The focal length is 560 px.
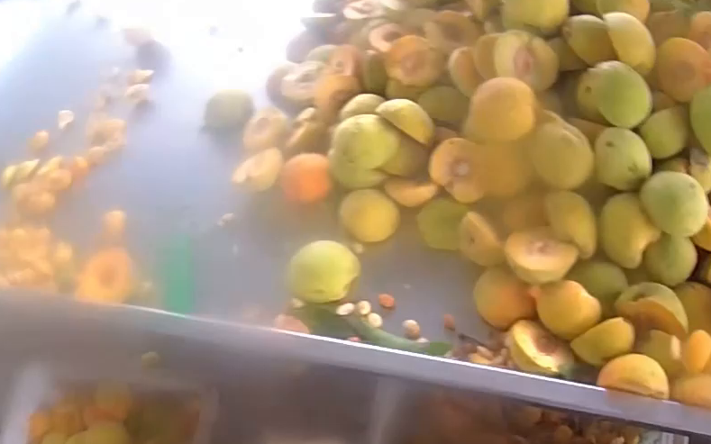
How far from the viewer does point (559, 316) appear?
437 millimetres

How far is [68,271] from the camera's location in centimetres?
62.7

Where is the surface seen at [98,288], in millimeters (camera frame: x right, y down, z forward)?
(-287, 66, 574)

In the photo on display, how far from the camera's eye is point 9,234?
2.279ft

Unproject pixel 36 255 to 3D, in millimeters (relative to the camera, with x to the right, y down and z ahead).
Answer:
(-418, 26, 649)

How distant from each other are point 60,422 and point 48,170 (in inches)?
15.31

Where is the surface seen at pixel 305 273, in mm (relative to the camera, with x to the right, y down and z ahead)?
(-47, 47, 511)

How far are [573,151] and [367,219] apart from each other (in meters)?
0.214

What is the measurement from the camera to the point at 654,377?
365mm

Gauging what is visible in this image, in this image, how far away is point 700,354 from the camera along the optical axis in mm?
377

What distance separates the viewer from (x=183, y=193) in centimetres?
71.4

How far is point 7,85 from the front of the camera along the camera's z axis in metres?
1.457

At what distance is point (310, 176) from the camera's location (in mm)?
589

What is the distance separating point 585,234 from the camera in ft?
1.499
